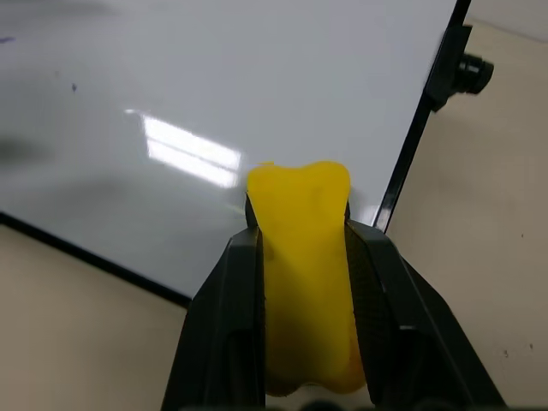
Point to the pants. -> I'd need a view that shows the pants, and this one doesn't.
Checking: how far is the spot at 320,101 from my camera right now in inches? Roughly is fine. -> 5 inches
At which pixel can you see a small black knob, and how far away, in inches? -> 473,70, 5 inches
